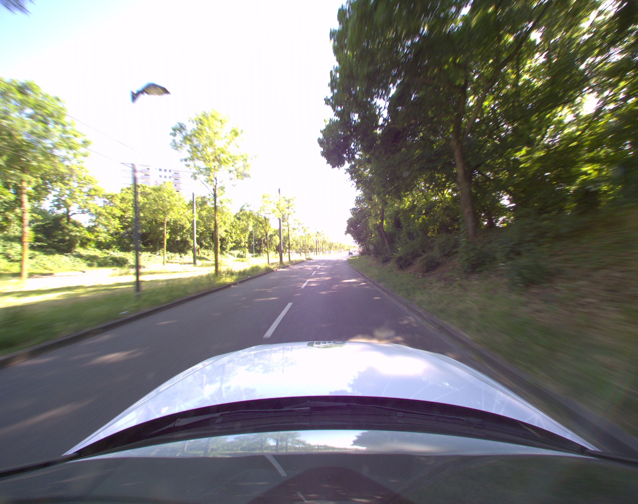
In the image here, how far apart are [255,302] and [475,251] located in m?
7.00

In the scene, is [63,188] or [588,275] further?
[63,188]

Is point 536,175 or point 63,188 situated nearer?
point 536,175

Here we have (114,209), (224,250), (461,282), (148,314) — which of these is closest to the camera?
(148,314)

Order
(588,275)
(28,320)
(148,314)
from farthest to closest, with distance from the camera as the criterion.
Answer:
(148,314)
(588,275)
(28,320)

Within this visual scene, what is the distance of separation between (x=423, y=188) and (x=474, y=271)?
11.6ft

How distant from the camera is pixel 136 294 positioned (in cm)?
644

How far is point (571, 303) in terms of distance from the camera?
12.9ft

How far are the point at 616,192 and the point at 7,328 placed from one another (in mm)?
11813

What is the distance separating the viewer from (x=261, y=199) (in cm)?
2092

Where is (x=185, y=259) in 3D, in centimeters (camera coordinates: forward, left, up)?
(4207, 2424, -155)

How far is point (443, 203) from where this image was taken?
16391mm

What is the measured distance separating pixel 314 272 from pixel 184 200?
14442 mm

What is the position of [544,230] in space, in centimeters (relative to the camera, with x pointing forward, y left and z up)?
(642, -593, 52)

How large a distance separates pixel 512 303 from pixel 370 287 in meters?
5.79

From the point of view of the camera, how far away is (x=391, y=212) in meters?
25.0

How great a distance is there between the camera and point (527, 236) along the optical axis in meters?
6.53

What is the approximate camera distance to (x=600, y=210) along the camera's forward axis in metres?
5.43

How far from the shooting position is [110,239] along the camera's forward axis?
86.2ft

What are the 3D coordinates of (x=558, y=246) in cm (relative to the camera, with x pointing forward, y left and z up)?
(573, -565, 9)

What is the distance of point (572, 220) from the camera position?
6.01 meters

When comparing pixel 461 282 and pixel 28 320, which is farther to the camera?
pixel 461 282

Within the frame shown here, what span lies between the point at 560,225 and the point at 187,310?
32.7 ft
